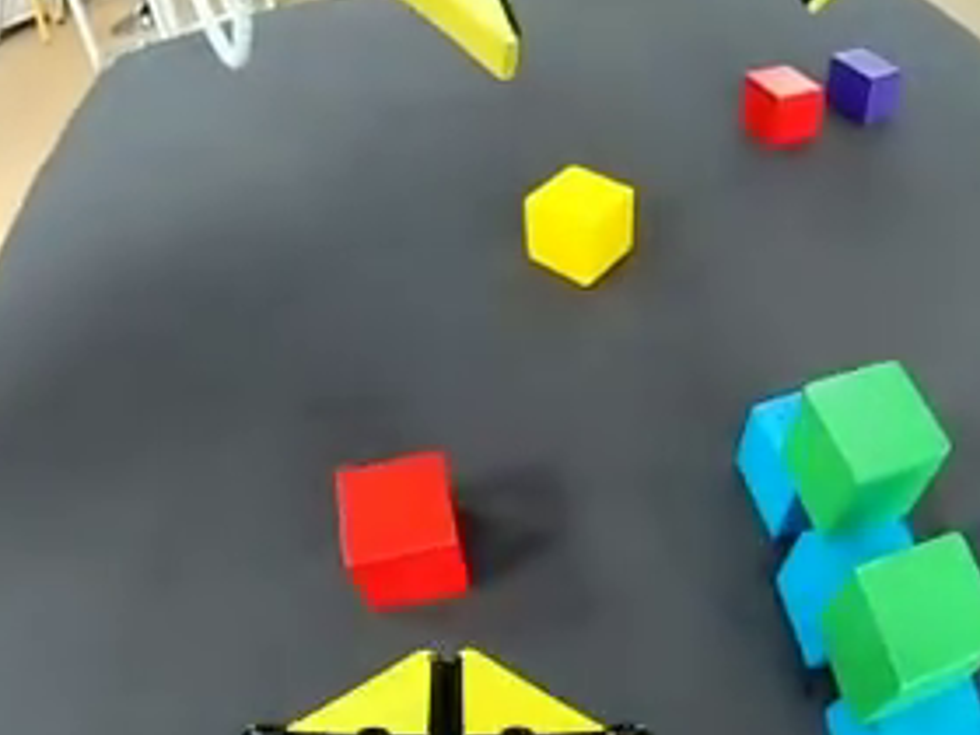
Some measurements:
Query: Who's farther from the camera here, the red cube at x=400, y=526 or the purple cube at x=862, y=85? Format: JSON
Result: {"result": "purple cube"}
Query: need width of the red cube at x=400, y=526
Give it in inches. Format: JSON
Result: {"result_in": 1.2}
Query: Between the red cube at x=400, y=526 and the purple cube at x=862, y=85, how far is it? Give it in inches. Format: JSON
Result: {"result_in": 13.0}
